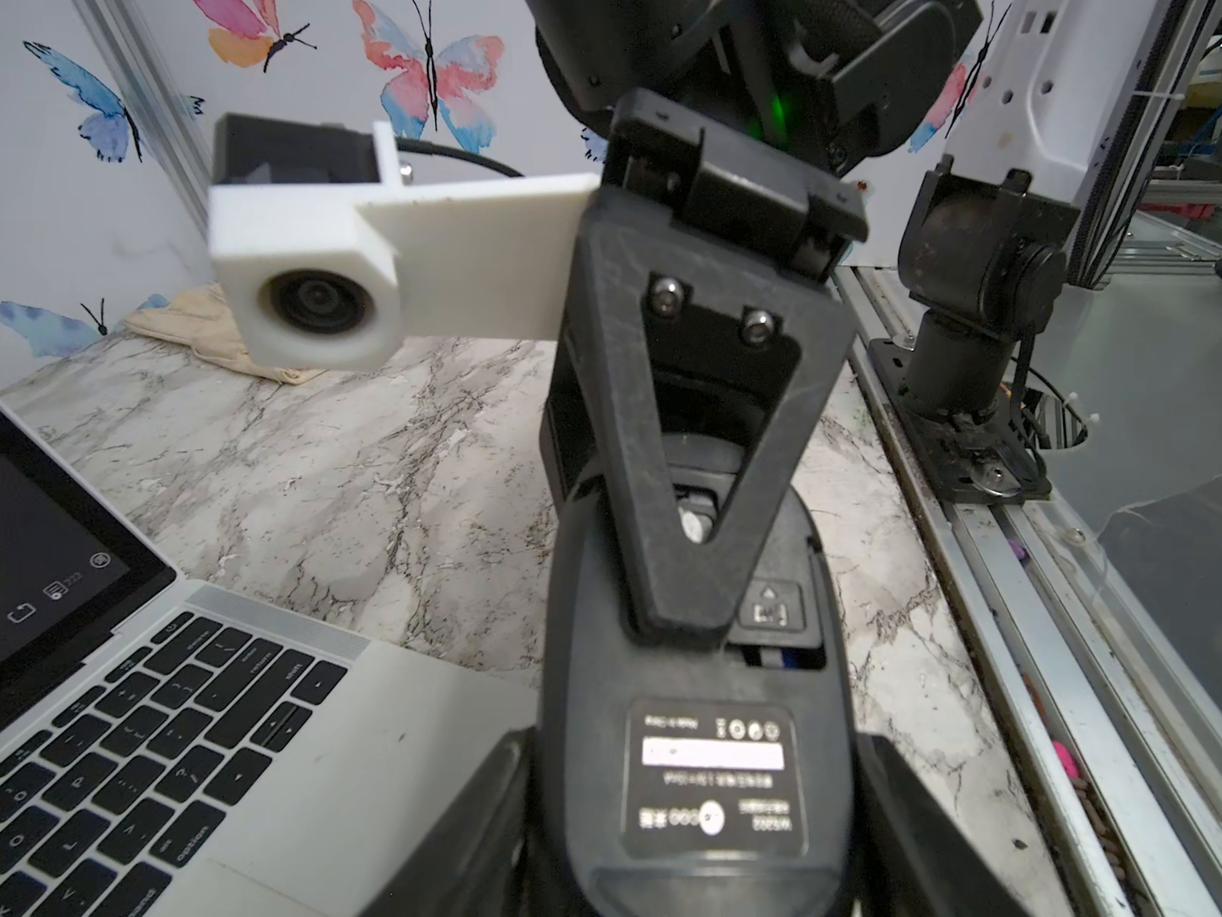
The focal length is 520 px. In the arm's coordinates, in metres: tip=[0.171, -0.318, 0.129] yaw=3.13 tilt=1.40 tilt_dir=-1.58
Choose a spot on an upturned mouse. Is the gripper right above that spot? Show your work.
Upturned mouse: at (710, 754)
Spot straight below the gripper: (689, 758)
Error right in the image ≈ 0.003 m
Error up in the image ≈ -0.013 m
Image right, in the arm's axes = (cos(yaw), sin(yaw)) = (cos(3.13), sin(3.13)) = (-1.000, 0.012)
Image up, in the arm's axes = (-sin(yaw), cos(yaw)) = (-0.012, -1.000)
Move = error right · image right + error up · image up = 0.003 · (-1.000, 0.012) + (-0.013) · (-0.012, -1.000) = (-0.003, 0.013) m
Goal = tip + move = (0.171, -0.318) + (-0.003, 0.013) = (0.168, -0.305) m
Length of the move = √((-0.003)² + 0.013²) = 0.013 m
Lined up (within 0.02 m)? 0.013 < 0.02, so yes
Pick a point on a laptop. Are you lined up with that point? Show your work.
Laptop: at (393, 739)
Spot straight below the gripper: (689, 758)
Error right in the image ≈ -0.120 m
Error up in the image ≈ 0.059 m
Image right, in the arm's axes = (cos(yaw), sin(yaw)) = (cos(3.13), sin(3.13)) = (-1.000, 0.012)
Image up, in the arm's axes = (-sin(yaw), cos(yaw)) = (-0.012, -1.000)
Move = error right · image right + error up · image up = -0.120 · (-1.000, 0.012) + 0.059 · (-0.012, -1.000) = (0.119, -0.060) m
Goal = tip + move = (0.171, -0.318) + (0.119, -0.060) = (0.290, -0.378) m
Length of the move = √(0.119² + (-0.060)²) = 0.133 m
Lined up (within 0.02 m)? 0.133 ≥ 0.02, so no
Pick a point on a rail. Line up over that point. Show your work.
Rail: at (1005, 636)
Spot straight below the gripper: (689, 758)
Error right in the image ≈ 0.161 m
Error up in the image ≈ 0.115 m
Image right, in the arm's axes = (cos(yaw), sin(yaw)) = (cos(3.13), sin(3.13)) = (-1.000, 0.012)
Image up, in the arm's axes = (-sin(yaw), cos(yaw)) = (-0.012, -1.000)
Move = error right · image right + error up · image up = 0.161 · (-1.000, 0.012) + 0.115 · (-0.012, -1.000) = (-0.162, -0.113) m
Goal = tip + move = (0.171, -0.318) + (-0.162, -0.113) = (0.009, -0.431) m
Length of the move = √((-0.162)² + (-0.113)²) = 0.198 m
Lined up already (within 0.02 m)? 0.198 ≥ 0.02, so no
